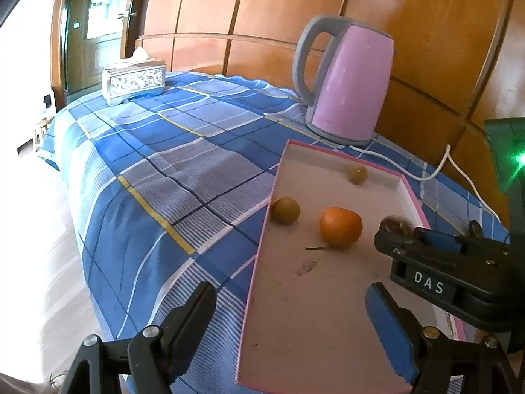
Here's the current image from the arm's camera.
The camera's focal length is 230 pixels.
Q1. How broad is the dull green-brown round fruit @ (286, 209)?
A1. My estimate is 2.9 cm.

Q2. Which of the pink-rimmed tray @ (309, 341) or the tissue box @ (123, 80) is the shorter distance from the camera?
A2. Looks like the pink-rimmed tray.

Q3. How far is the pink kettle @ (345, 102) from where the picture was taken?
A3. Approximately 37.3 cm.

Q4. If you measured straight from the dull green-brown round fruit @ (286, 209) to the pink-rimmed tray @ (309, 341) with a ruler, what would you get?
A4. 12.5 cm or so.

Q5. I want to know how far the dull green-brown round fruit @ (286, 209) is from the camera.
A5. 22.6 cm from the camera.

